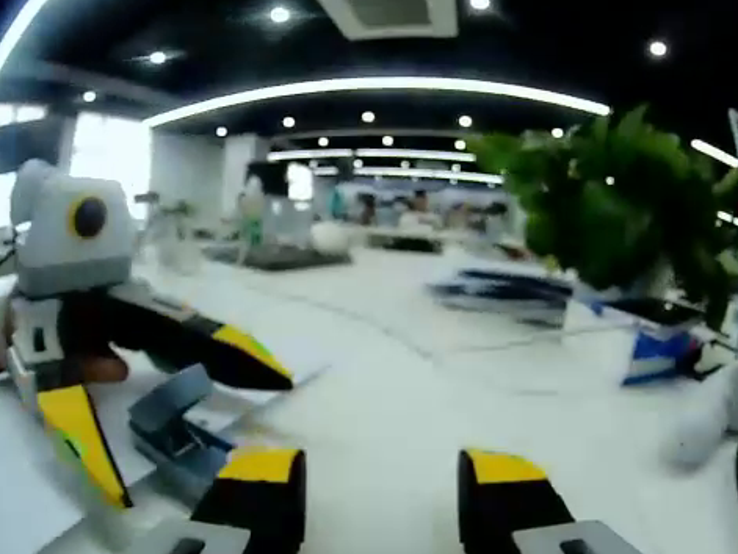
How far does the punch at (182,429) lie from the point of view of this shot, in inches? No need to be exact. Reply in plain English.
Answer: The camera sees the punch at (182,429) at a depth of 5 inches.
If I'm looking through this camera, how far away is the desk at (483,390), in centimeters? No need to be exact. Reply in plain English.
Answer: The desk at (483,390) sits 22 centimeters from the camera.
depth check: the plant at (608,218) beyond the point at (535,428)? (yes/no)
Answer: Yes
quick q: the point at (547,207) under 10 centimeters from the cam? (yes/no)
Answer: No
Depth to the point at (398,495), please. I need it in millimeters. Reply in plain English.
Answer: Seen from the camera, the point at (398,495) lies at a depth of 120 millimeters.
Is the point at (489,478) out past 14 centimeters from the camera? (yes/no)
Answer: No
